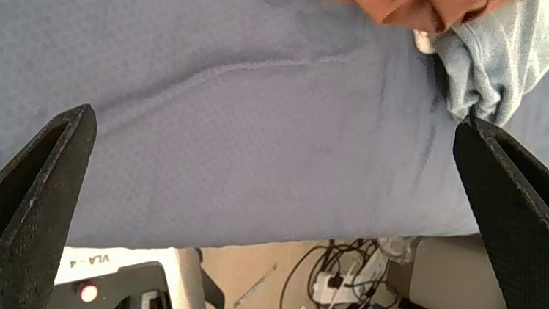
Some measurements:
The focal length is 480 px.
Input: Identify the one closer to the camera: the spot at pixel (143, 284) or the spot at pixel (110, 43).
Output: the spot at pixel (110, 43)
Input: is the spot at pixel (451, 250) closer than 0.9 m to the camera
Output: no
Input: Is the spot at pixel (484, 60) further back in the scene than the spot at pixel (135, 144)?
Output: yes
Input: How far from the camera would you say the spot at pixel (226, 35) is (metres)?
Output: roughly 0.359 m
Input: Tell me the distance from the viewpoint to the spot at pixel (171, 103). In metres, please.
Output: roughly 0.337 m
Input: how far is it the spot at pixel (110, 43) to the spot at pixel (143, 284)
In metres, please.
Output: roughly 0.583 m
